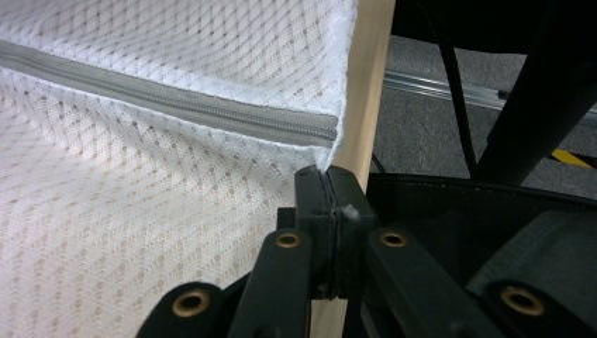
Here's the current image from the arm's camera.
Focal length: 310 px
If I'm looking through this camera, how far away is the spot at pixel (148,88)? Reply in plain English.
Along the camera's viewing axis, the spot at pixel (148,88) is 14.8 cm out.
Is the spot at pixel (372,41) nearer than 8 cm to the camera or not? Reply YES or NO.
NO
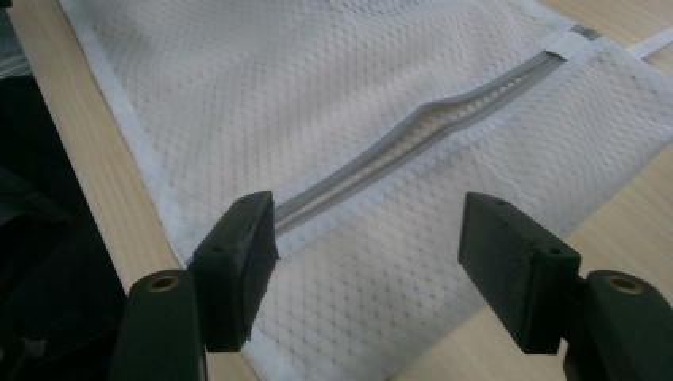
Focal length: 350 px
If I'm looking through this camera, how far away is the grey zipper seen at (380,156)? Reply in plain English.
Along the camera's viewing axis, the grey zipper seen at (380,156) is 18.5 cm out.
Is the spot at pixel (532,289) nearer than 5.4 cm to the camera or not? Reply YES or NO.
NO
